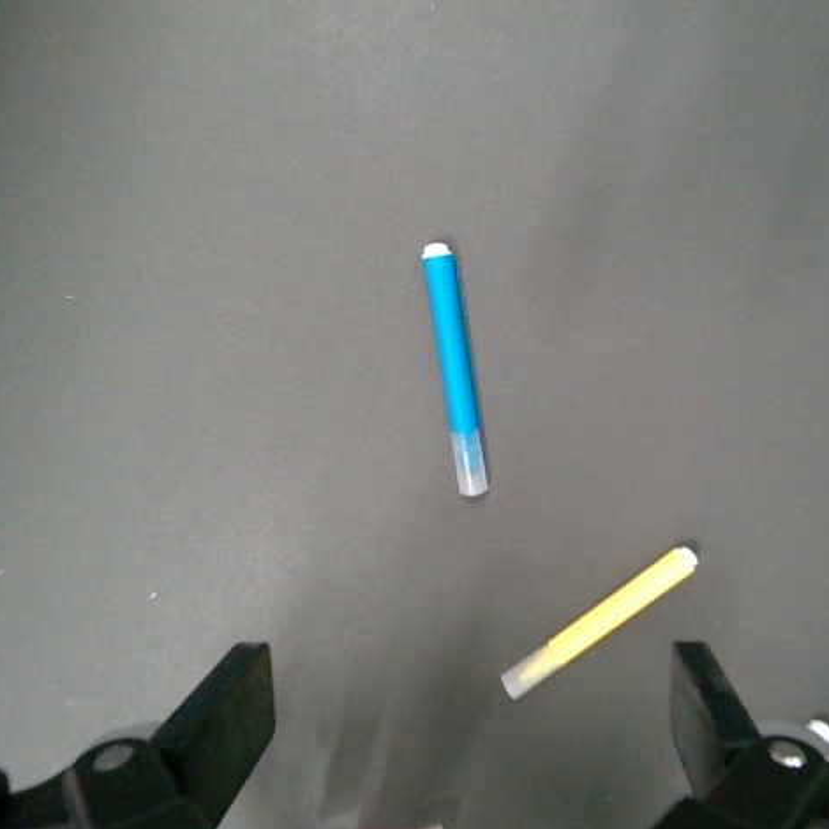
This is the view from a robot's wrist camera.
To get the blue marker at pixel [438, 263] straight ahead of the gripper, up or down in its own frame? up
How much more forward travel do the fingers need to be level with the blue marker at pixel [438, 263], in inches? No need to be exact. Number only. 8
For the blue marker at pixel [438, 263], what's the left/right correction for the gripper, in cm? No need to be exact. 2 left
